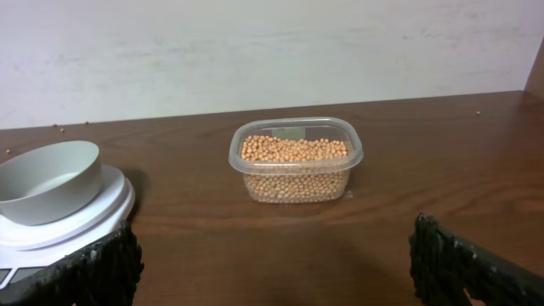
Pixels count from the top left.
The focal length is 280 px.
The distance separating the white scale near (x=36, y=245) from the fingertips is 32 centimetres.
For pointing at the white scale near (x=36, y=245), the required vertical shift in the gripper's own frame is down.
